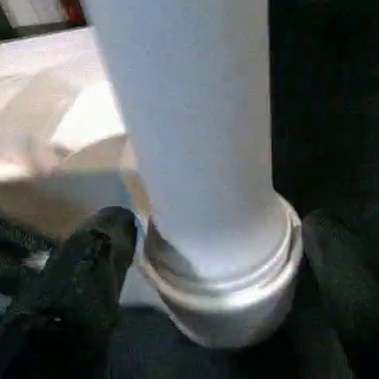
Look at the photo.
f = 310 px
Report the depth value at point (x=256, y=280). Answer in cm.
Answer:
9.3cm.
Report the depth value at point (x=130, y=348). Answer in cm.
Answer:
17.8cm.
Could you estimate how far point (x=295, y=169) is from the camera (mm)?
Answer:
264mm.
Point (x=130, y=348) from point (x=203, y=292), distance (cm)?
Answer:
10.9cm.
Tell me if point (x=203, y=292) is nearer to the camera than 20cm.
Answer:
Yes.
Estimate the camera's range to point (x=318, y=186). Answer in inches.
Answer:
9.6in.
